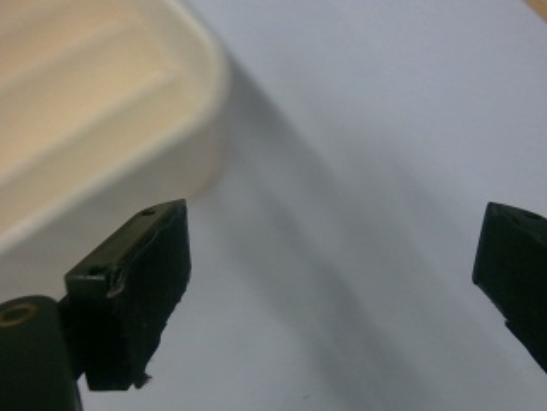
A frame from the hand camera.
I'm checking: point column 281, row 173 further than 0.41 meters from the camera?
no

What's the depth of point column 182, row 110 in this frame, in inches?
8.5

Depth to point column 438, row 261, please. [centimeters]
20.3

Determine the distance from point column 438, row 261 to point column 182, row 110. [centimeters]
16.9

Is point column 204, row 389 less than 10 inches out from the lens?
yes

